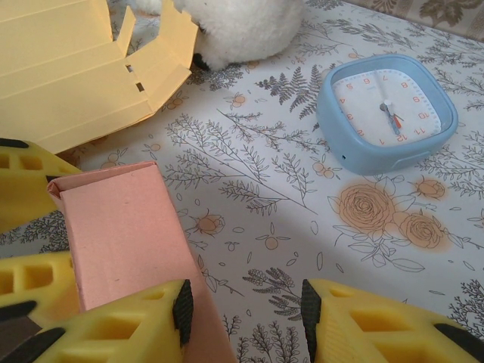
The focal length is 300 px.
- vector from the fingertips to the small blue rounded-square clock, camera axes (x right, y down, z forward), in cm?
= 11.0, -8.9, 13.7
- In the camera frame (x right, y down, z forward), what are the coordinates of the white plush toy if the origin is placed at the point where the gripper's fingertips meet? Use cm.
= -0.2, -16.6, 16.0
